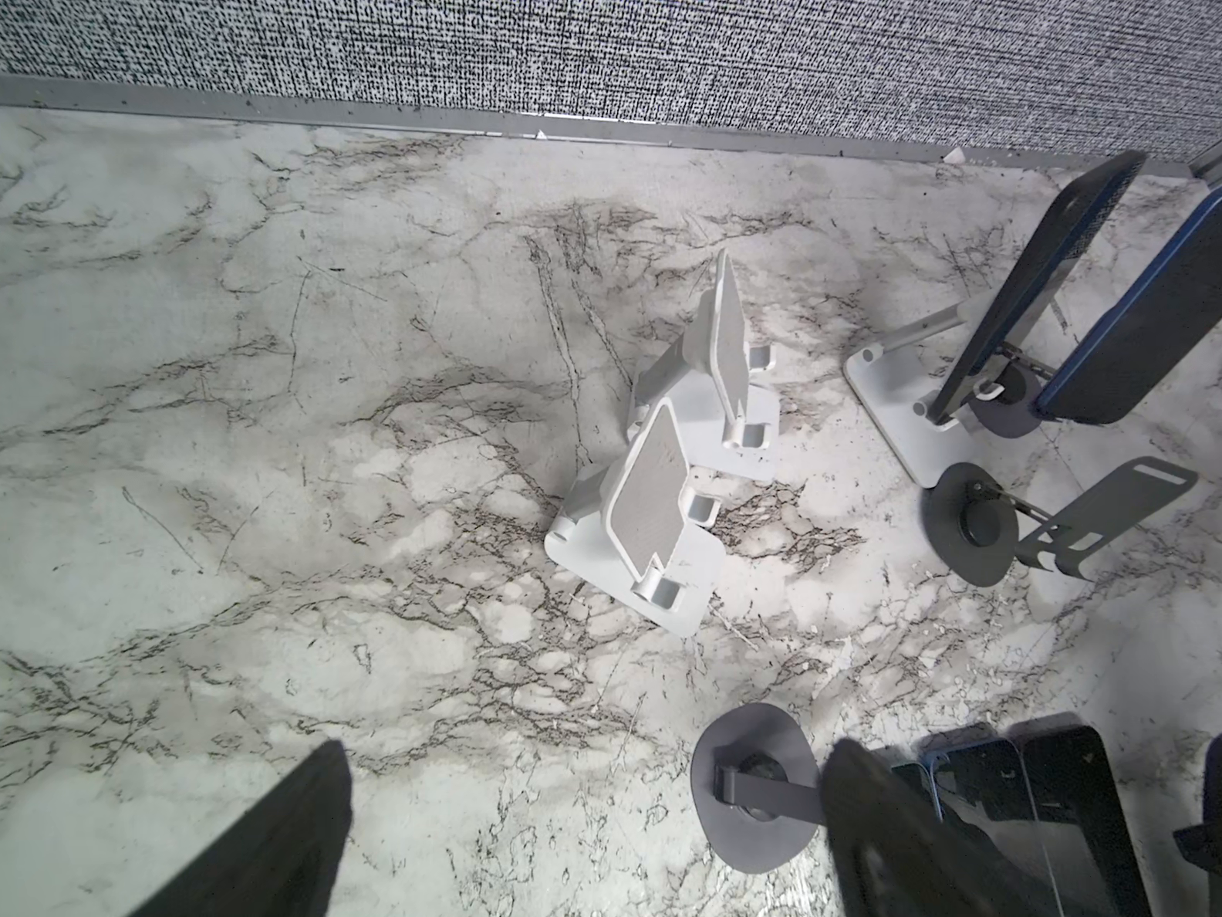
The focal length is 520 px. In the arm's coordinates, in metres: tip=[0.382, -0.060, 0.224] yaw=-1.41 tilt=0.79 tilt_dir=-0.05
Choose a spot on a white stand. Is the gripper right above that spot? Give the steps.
White stand: pixel (896, 417)
Where the gripper would land: (502, 689)
Error right in the picture ≈ 0.292 m
Error up in the picture ≈ 0.177 m
Picture right, in the arm's axes = (cos(yaw), sin(yaw)) = (cos(-1.41), sin(-1.41)) = (0.160, -0.987)
Picture up, in the arm's axes = (-sin(yaw), cos(yaw)) = (0.987, 0.160)
Move = error right × picture right + error up × picture up = 0.292 × (0.160, -0.987) + 0.177 × (0.987, 0.160) = (0.221, -0.260) m
Target = tip + move = (0.382, -0.060) + (0.221, -0.260) = (0.603, -0.320) m
Length of the move = √(0.221² + (-0.260)²) = 0.341 m
Lined up (within 0.02 m)? 0.341 ≥ 0.02, so no
